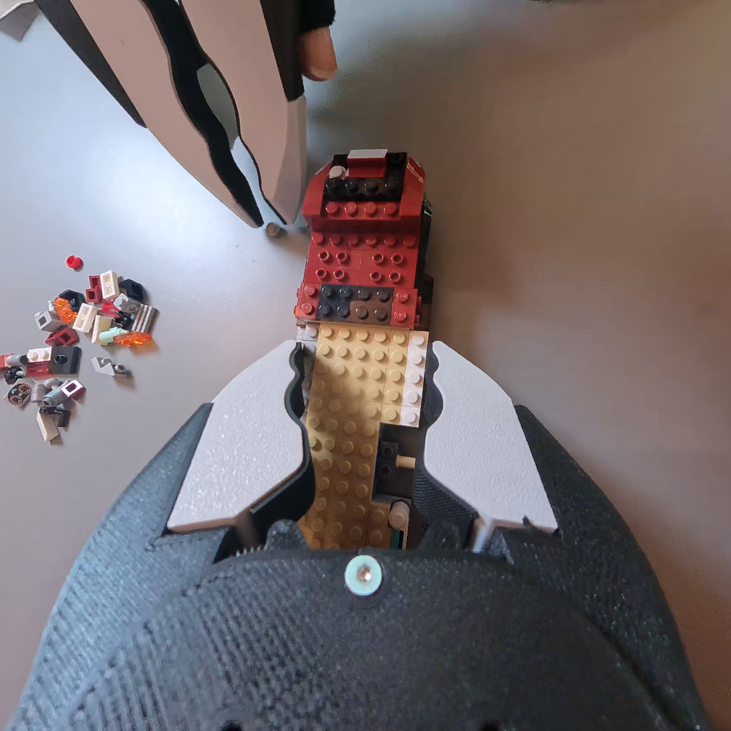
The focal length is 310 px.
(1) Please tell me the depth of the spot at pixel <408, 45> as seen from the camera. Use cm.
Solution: 17.2 cm
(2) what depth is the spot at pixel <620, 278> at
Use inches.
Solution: 5.4 in
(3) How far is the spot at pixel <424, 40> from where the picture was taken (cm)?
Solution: 17.0 cm
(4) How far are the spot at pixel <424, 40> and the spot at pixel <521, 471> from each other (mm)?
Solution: 227 mm
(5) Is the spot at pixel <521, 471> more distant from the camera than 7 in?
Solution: nope
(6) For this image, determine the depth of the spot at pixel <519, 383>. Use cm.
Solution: 13.9 cm
